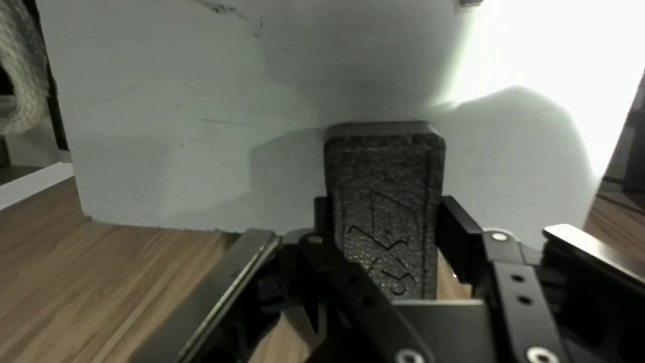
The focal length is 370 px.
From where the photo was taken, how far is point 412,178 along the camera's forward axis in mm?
154

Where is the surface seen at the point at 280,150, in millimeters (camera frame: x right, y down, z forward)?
(-23, -17, 201)

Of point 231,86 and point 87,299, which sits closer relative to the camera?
point 231,86

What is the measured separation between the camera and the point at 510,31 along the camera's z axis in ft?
0.560

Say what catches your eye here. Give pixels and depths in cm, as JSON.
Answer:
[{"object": "black eraser", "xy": [385, 162], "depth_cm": 15.3}]

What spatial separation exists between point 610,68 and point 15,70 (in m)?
0.320

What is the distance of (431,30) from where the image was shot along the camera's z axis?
0.174 m

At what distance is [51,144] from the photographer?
1149 millimetres

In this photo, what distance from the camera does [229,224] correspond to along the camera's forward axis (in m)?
0.220

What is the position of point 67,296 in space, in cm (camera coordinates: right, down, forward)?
(-38.1, 17.3, 55.5)

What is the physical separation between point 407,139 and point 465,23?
0.221ft

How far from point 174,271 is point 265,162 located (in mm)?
503

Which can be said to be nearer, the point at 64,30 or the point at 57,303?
the point at 64,30

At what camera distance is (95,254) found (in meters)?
0.669

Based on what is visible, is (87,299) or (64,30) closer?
(64,30)

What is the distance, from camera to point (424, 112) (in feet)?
0.613

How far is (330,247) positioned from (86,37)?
174 mm

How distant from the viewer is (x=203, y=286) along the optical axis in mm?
98
